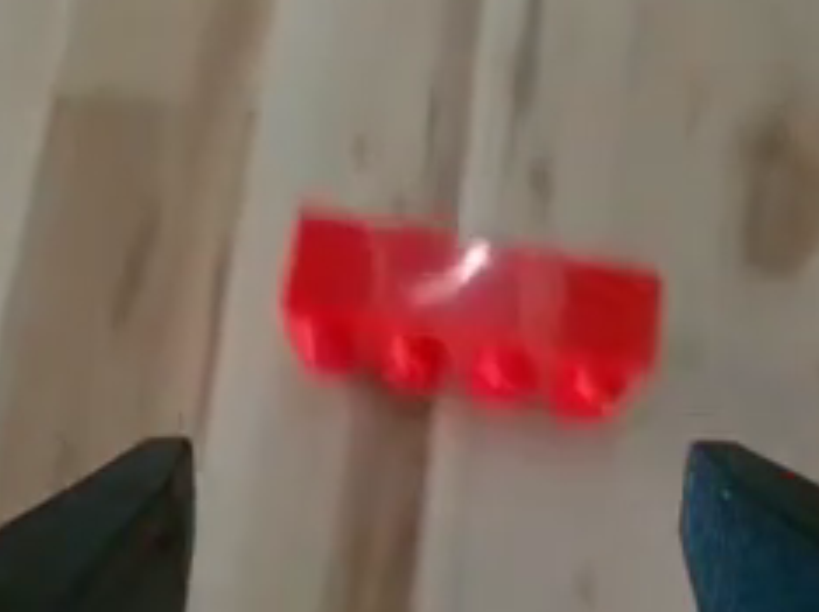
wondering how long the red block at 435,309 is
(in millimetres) About 63 millimeters
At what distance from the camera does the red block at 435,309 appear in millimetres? About 191 millimeters
